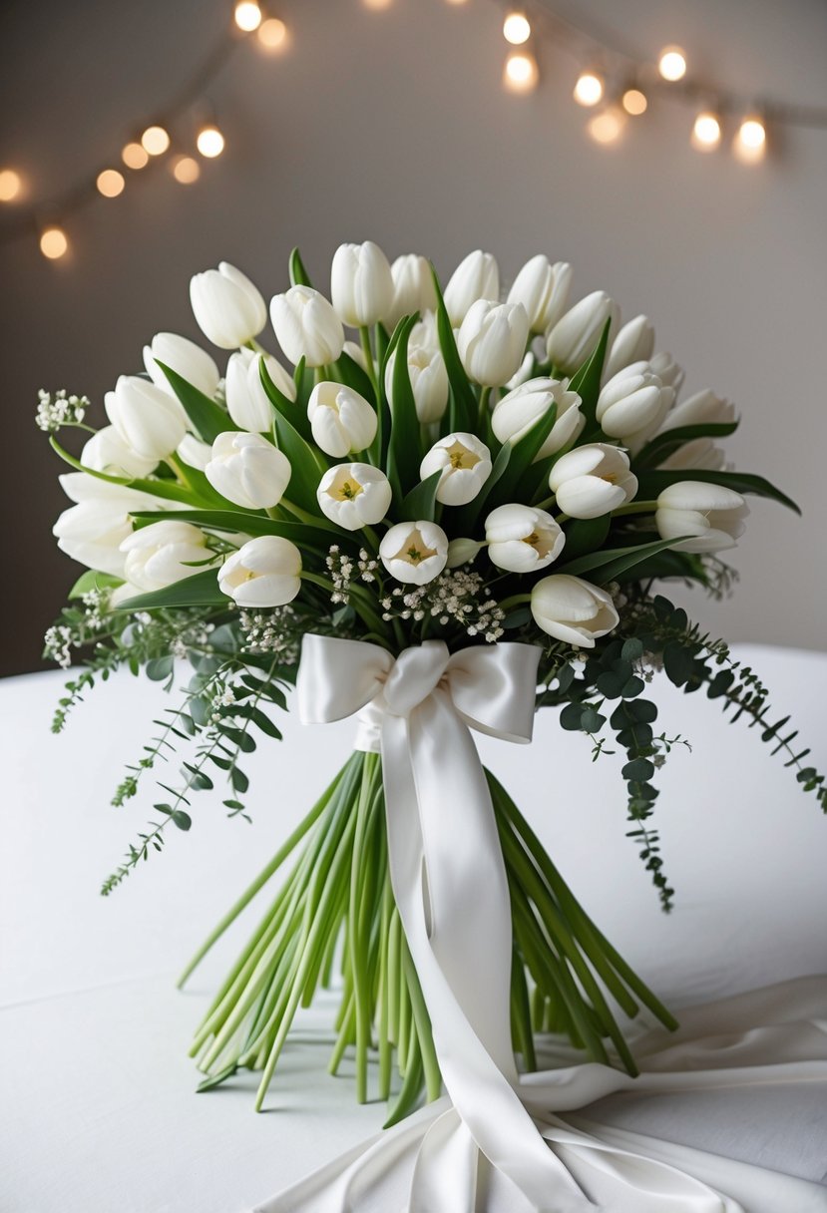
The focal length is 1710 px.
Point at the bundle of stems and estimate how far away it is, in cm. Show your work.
Position in the image: (378, 959)
Edges: (201, 951), (640, 981)
Apparent span = √((640 − 201)² + (981 − 951)²) = 440 px
Actual span ≈ 24.6 cm
Distance = focal length × actual span / apparent span = 1710 × 24.6 / 440 = 95.6 cm
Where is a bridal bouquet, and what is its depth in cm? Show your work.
Position in the image: (408, 624)
Edges: (377, 248), (438, 1092)
Apparent span = √((438 − 377)² + (1092 − 248)²) = 846 px
Actual span ≈ 45.0 cm
Distance = focal length × actual span / apparent span = 1710 × 45.0 / 846 = 91.0 cm
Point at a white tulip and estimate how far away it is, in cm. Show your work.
Position in the image: (163, 555)
Edges: (124, 569), (206, 539)
Apparent span = √((206 − 124)² + (569 − 539)²) = 87 px
Actual span ≈ 4.5 cm
Distance = focal length × actual span / apparent span = 1710 × 4.5 / 87 = 88.4 cm
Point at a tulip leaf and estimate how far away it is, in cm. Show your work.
Position in the image: (707, 477)
Edges: (637, 478), (791, 498)
Apparent span = √((791 − 637)² + (498 − 478)²) = 155 px
Actual span ≈ 8.6 cm
Distance = focal length × actual span / apparent span = 1710 × 8.6 / 155 = 94.9 cm
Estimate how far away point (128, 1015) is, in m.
1.020
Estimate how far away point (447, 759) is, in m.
0.915
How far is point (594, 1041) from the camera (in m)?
0.935
